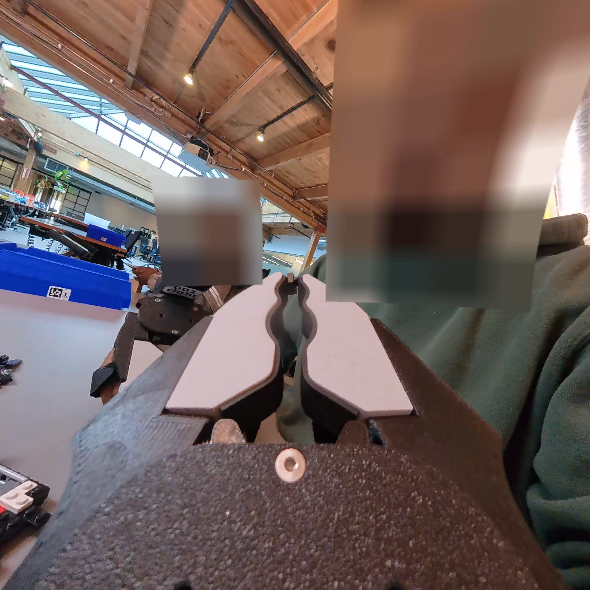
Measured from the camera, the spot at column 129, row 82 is 386.1cm away.
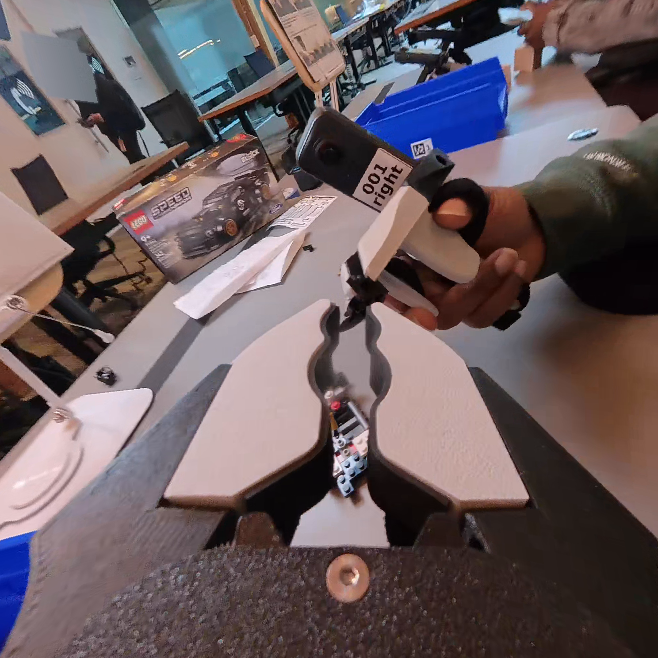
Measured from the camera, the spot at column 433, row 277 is 22.0cm away.
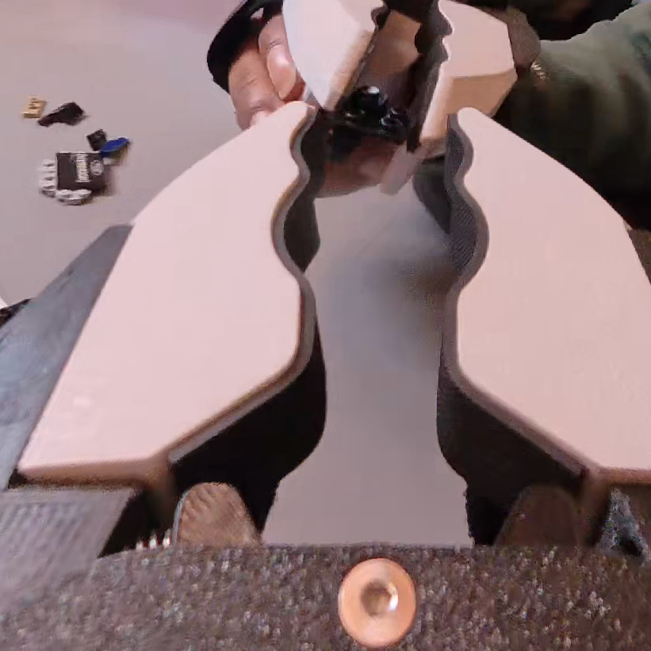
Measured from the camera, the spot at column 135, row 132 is 39.4cm away.
